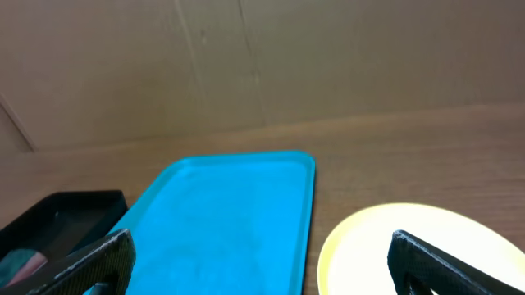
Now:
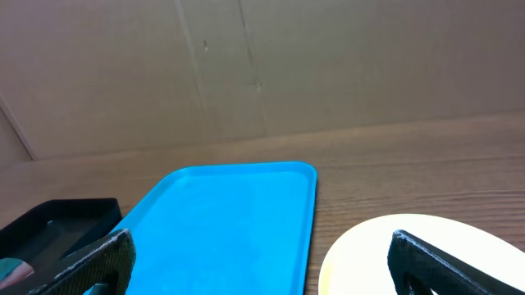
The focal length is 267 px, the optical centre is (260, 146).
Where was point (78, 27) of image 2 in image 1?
[72, 17]
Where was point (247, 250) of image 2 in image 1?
[249, 239]
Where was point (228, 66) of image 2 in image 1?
[226, 56]
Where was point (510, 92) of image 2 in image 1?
[505, 80]
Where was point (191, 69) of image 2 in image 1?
[189, 59]
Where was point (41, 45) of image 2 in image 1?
[35, 36]
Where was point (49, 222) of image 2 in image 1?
[56, 214]
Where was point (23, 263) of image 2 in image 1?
[36, 253]
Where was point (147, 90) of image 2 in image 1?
[145, 81]
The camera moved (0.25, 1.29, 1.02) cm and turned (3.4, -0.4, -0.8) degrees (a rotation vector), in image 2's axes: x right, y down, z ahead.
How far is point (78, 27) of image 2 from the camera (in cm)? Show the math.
Match in image 1: (72, 17)
Lens distortion: small
Corrected for the turn = (72, 17) rotated by (-3.4, 0.4, 0.8) degrees = (81, 34)
Parallax in y = 34 - 27 = 7 px, too small to triangulate
Depth ~ 64.3 cm
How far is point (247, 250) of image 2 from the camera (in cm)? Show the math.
Match in image 1: (249, 239)
Lens distortion: small
Corrected for the turn = (249, 239) rotated by (-3.4, 0.4, 0.8) degrees = (249, 257)
Parallax in y = 257 - 250 = 7 px, too small to triangulate
Depth ~ 33.1 cm
